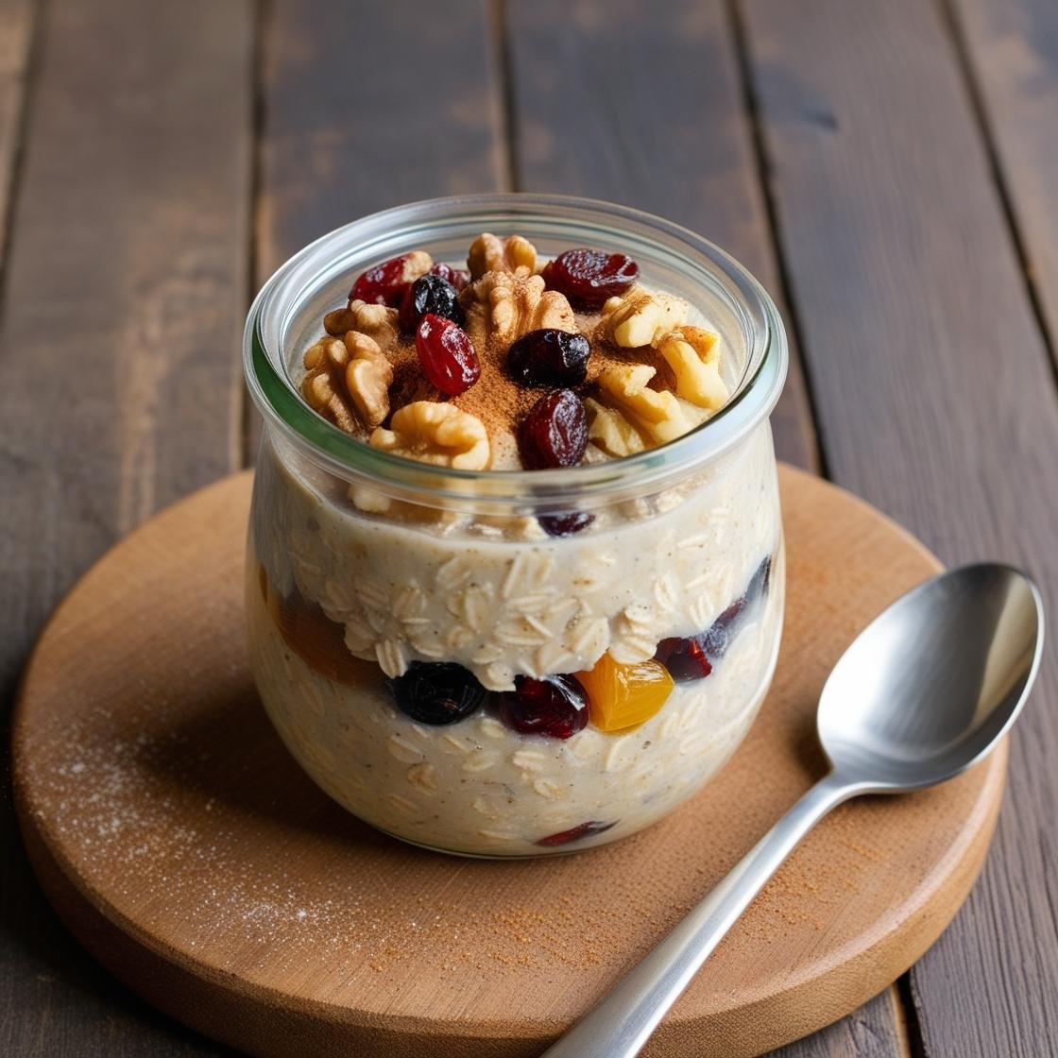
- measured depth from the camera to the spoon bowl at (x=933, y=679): 39.8 centimeters.
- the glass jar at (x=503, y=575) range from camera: 32.2 centimeters.
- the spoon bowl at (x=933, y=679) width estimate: 2.9 centimeters.
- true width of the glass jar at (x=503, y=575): 7.9 centimeters.
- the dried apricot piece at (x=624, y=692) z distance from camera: 33.5 centimeters.
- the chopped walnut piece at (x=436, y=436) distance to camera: 32.1 centimeters.
